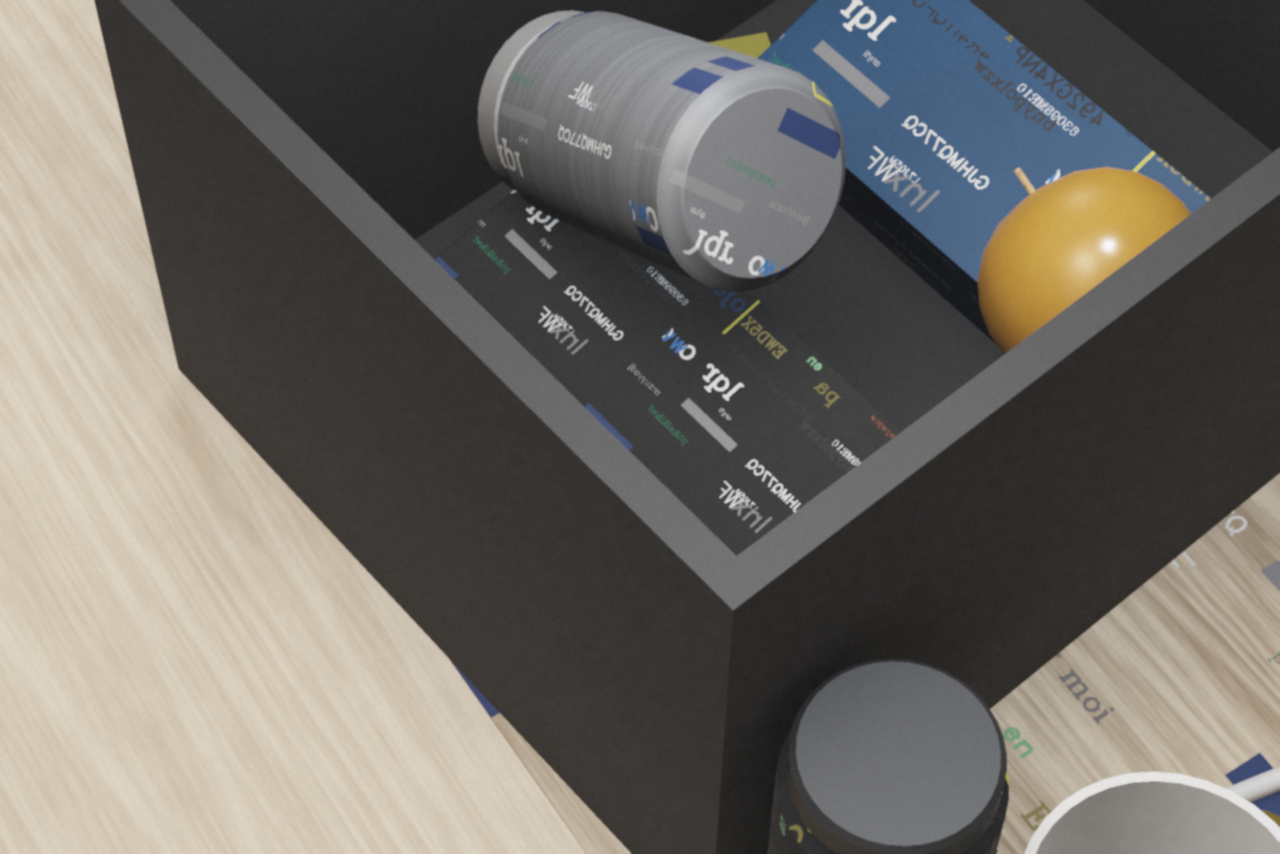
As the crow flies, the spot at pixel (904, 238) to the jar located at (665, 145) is 8.0 inches.
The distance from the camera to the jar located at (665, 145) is 33.9 inches.
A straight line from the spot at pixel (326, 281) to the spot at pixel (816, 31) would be 10.4 inches long.
